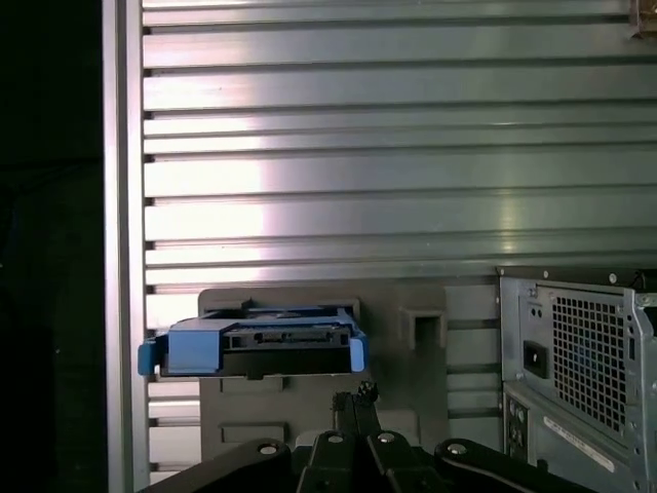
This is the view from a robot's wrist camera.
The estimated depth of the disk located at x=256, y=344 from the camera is 8.3 inches.
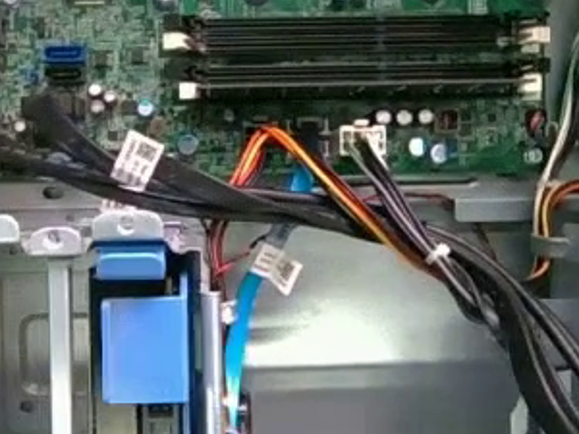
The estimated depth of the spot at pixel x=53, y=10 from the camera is 12.5 inches.
